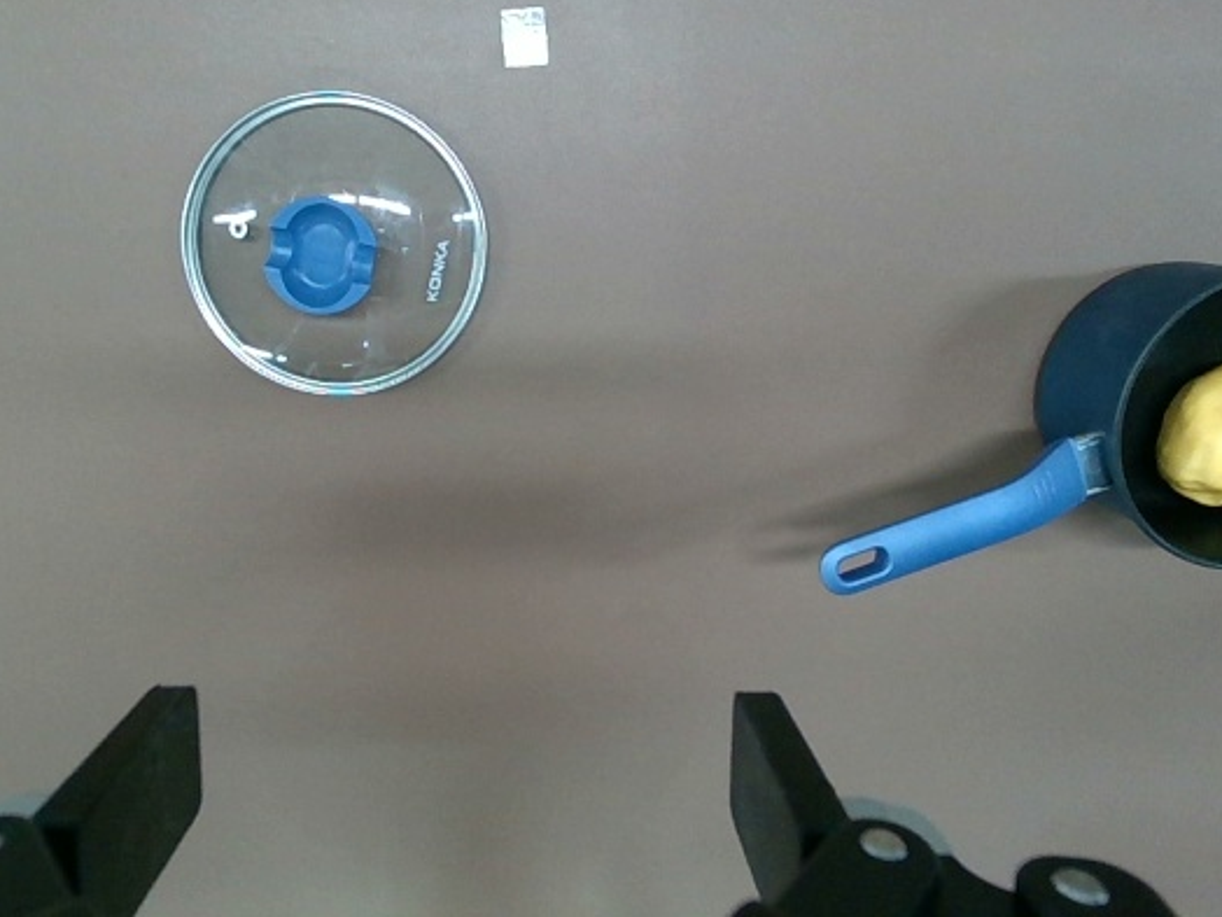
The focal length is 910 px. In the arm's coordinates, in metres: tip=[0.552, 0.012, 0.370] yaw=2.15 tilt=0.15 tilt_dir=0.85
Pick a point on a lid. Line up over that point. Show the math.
Lid: at (334, 243)
Going straight down, the gripper lands at: (482, 325)
Offset right in the picture ≈ -0.076 m
Offset up in the picture ≈ 0.054 m
Picture right, in the arm's axes = (cos(yaw), sin(yaw)) = (cos(2.15), sin(2.15)) = (-0.547, 0.837)
Picture up, in the arm's axes = (-sin(yaw), cos(yaw)) = (-0.837, -0.547)
Move = offset right * picture right + offset up * picture up = -0.076 * (-0.547, 0.837) + 0.054 * (-0.837, -0.547) = (-0.004, -0.093) m
Target = tip + move = (0.552, 0.012) + (-0.004, -0.093) = (0.548, -0.081) m
Distance to move = sqrt((-0.004)^2 + (-0.093)^2) = 0.093 m
Lined up already (within 0.02 m)? 0.093 >= 0.02, so no
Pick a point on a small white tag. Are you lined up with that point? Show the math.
Small white tag: at (525, 33)
Going straight down, the gripper lands at: (482, 325)
Offset right in the picture ≈ 0.028 m
Offset up in the picture ≈ 0.162 m
Picture right, in the arm's axes = (cos(yaw), sin(yaw)) = (cos(2.15), sin(2.15)) = (-0.547, 0.837)
Picture up, in the arm's axes = (-sin(yaw), cos(yaw)) = (-0.837, -0.547)
Move = offset right * picture right + offset up * picture up = 0.028 * (-0.547, 0.837) + 0.162 * (-0.837, -0.547) = (-0.151, -0.065) m
Target = tip + move = (0.552, 0.012) + (-0.151, -0.065) = (0.401, -0.053) m
Distance to move = sqrt((-0.151)^2 + (-0.065)^2) = 0.164 m
Lined up (within 0.02 m)? 0.164 >= 0.02, so no
